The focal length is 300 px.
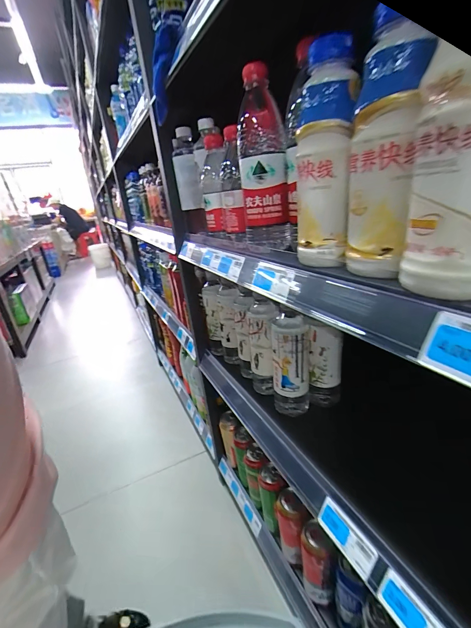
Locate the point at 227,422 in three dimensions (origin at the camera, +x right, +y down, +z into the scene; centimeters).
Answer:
(-2.0, 29.1, 81.0)

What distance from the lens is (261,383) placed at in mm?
628

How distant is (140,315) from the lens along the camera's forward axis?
2121mm

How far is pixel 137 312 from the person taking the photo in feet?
7.128

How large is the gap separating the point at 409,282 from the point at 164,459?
108.0 centimetres

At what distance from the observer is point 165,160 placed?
61.0 cm

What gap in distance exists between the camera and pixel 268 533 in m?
0.691

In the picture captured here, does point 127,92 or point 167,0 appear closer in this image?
point 167,0

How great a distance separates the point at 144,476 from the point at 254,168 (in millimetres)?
1037

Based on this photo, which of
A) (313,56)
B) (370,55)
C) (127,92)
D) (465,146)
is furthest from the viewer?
(127,92)

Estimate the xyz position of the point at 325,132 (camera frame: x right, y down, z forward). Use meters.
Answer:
(0.081, -0.163, 0.273)

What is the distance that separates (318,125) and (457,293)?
0.185 meters

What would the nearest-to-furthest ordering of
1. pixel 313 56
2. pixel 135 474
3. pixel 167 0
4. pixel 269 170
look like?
pixel 313 56
pixel 269 170
pixel 167 0
pixel 135 474

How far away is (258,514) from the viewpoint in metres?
0.733

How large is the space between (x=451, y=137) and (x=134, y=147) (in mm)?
1270

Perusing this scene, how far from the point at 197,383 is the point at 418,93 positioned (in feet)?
2.901

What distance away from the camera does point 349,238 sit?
0.907 ft

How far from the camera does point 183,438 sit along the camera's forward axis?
1.139m

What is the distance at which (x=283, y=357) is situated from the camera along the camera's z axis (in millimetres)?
495

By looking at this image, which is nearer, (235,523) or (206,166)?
(206,166)

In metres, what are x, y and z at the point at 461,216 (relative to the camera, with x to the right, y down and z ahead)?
(0.134, -0.058, 0.180)

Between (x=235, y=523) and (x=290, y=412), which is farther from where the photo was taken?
(x=235, y=523)

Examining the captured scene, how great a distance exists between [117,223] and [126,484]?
4.789 ft
